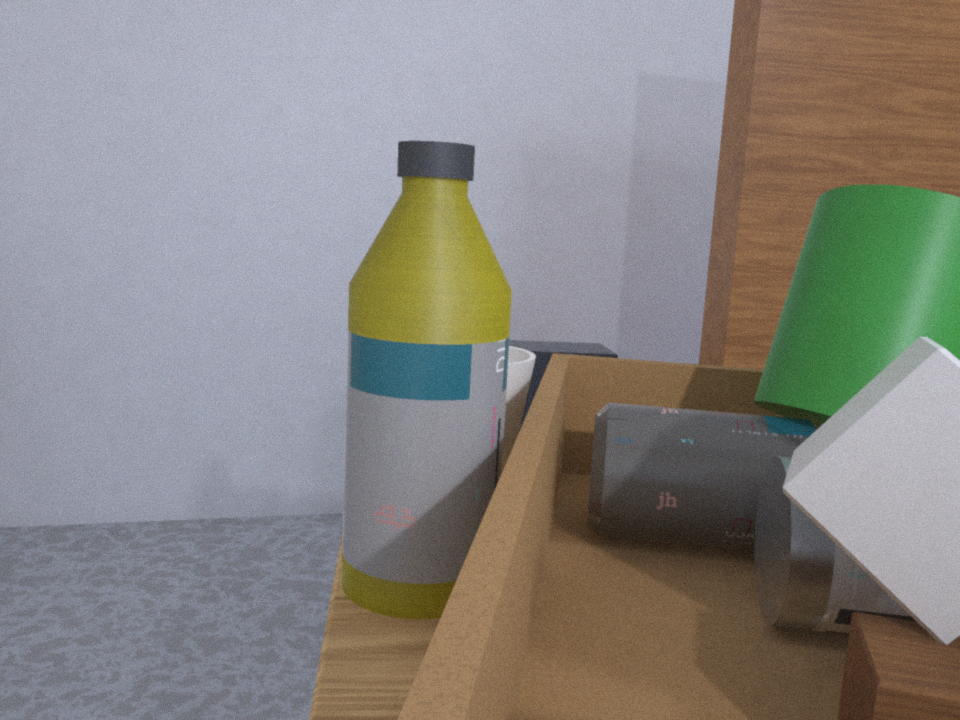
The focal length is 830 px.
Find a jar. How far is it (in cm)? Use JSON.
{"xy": [684, 473], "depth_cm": 37.4}
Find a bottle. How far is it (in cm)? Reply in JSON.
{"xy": [423, 390], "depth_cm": 30.7}
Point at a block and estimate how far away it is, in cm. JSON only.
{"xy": [894, 483], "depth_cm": 23.4}
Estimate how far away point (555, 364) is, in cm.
46.9
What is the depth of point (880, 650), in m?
0.228
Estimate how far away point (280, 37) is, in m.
2.575
